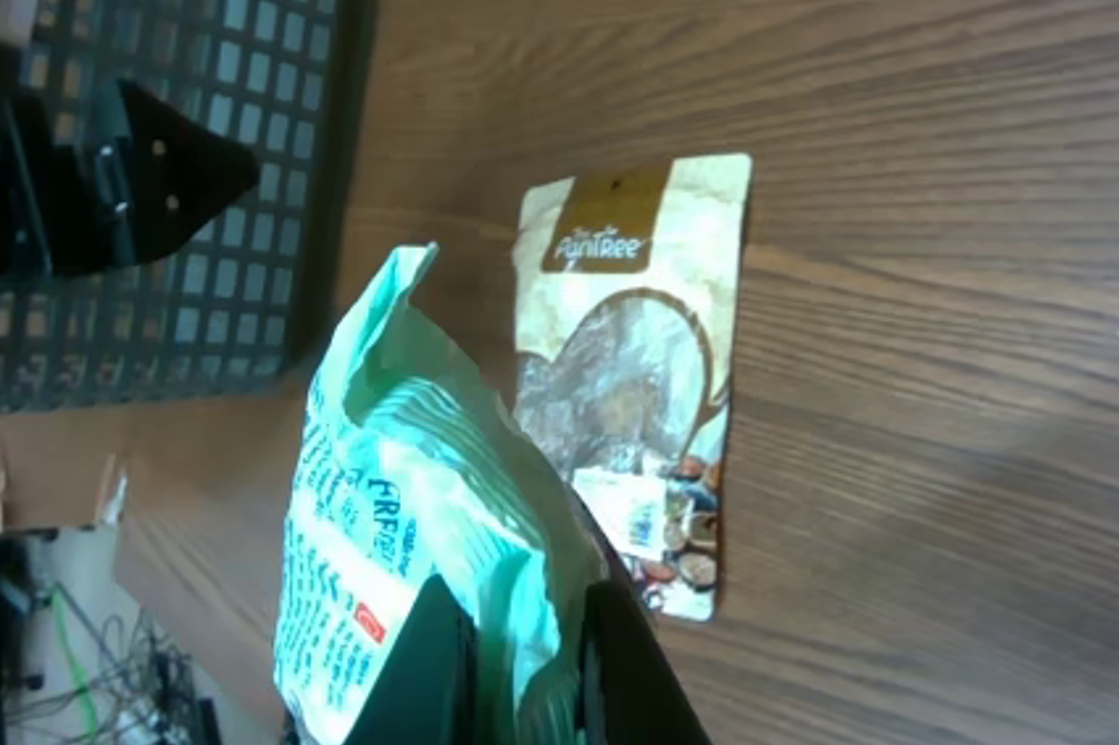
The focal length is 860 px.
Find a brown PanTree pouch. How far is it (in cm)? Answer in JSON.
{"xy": [625, 259], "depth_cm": 44.5}
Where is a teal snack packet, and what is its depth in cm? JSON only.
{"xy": [433, 496], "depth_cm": 9.5}
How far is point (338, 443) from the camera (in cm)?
11.1
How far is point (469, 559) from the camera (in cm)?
8.8
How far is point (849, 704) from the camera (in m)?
0.37
